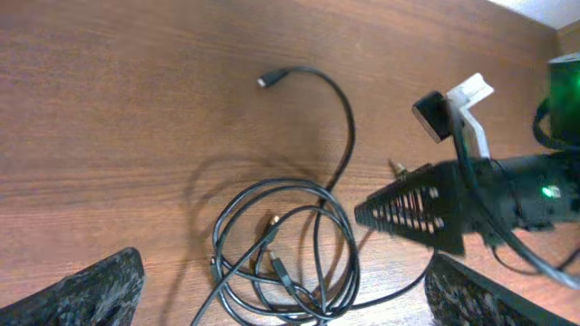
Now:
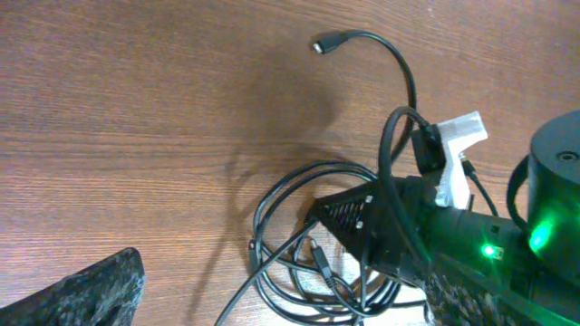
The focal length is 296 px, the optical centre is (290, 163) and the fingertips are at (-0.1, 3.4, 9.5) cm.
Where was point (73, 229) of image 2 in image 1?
[40, 263]
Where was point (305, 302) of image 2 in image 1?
[270, 312]
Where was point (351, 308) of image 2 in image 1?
[314, 314]
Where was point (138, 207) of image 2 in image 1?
[101, 237]
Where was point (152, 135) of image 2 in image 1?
[113, 168]
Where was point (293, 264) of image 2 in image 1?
[254, 277]
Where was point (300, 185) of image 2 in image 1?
[255, 202]
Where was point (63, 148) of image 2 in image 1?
[29, 186]
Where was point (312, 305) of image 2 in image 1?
[276, 314]
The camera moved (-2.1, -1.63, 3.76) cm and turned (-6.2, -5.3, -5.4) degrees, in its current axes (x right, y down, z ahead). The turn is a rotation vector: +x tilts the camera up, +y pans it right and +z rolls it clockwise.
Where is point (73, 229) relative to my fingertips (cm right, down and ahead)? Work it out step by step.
Same point in image 1: (40, 263)
Lens distortion: small
Without the rotation = (40, 263) rotated by (6.2, 5.3, 5.4) degrees = (83, 203)
Shift in y = 203 - 229 = -26 px
Pixels from centre = 203 - 163 = 40 px
Depth = (focal length * move down - pixels from centre * move ahead) / shift = (296 * (-1.63) - 40 * 3.76) / (-26) = (-482.48 - 150.4) / (-26) = -632.88 / (-26) = 24.3 cm
Right of the camera ≈ -18.1 cm
Down from the camera ≈ 5.5 cm
Offset = (right, down, depth) - fingertips = (-18.1, 5.5, 24.3) - (-0.1, 3.4, 9.5) = (-18.0, 2.1, 14.8) cm
Is that point where the fingertips would close? no
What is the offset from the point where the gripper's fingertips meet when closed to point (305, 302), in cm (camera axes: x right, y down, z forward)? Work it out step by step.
Same point in image 1: (270, 312)
Lens distortion: small
Without the rotation = (270, 312) rotated by (6.2, 5.3, 5.4) degrees = (286, 272)
Shift in y = 272 - 302 = -30 px
Pixels from centre = 272 - 163 = 109 px
Depth = (focal length * move down - pixels from centre * move ahead) / shift = (296 * (-1.63) - 109 * 3.76) / (-30) = (-482.48 - 409.84) / (-30) = -892.32 / (-30) = 29.7 cm
Right of the camera ≈ 1.5 cm
Down from the camera ≈ 14.1 cm
Offset = (right, down, depth) - fingertips = (1.5, 14.1, 29.7) - (-0.1, 3.4, 9.5) = (1.6, 10.7, 20.2) cm
Is that point where the fingertips would close? no
